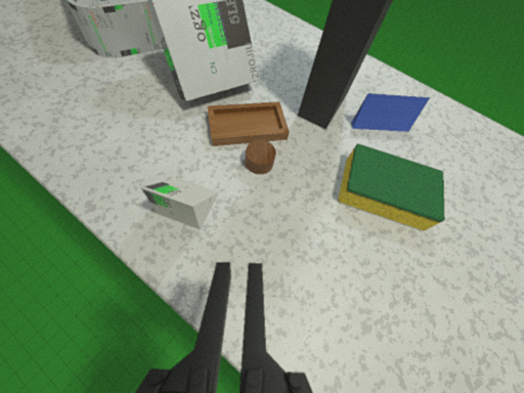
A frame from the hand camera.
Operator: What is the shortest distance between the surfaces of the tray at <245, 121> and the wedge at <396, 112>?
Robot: about 4.1 inches
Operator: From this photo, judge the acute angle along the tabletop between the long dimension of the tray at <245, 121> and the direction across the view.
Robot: about 11°
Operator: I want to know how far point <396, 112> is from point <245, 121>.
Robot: about 8.4 inches
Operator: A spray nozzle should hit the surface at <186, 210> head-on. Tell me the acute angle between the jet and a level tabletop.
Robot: about 1°
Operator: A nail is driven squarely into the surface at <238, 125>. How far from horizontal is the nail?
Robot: about 90°
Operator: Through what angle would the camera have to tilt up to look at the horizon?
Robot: about 62°
